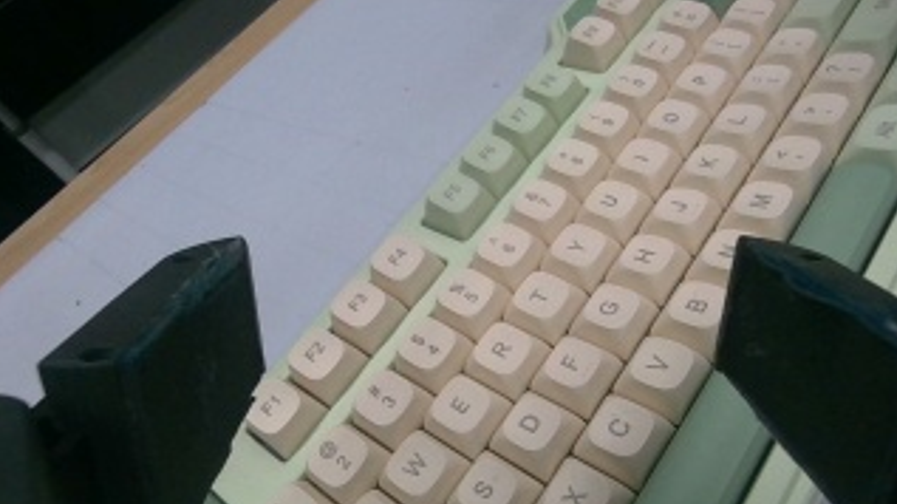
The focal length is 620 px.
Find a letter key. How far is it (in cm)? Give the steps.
Location: (539, 400)
Edge pixels: (519, 462), (555, 405)
Size in the image = √((555 - 519)² + (462 - 405)²) = 67 px
Real size ≈ 1.6 cm
Depth = focal length × real size / size in the image = 620 × 1.6 / 67 = 14.8 cm
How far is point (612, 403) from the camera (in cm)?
14.6
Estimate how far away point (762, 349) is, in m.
0.093
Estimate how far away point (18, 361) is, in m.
0.294
